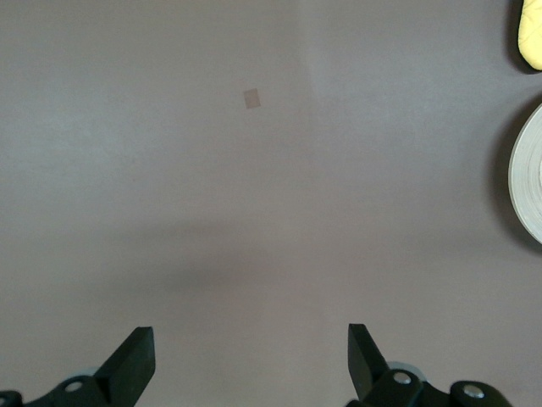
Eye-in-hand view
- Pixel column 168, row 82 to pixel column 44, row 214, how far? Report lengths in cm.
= 33.5
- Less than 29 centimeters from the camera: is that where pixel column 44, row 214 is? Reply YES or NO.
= NO
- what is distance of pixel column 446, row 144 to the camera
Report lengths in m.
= 0.540
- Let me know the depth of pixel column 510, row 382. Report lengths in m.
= 0.596
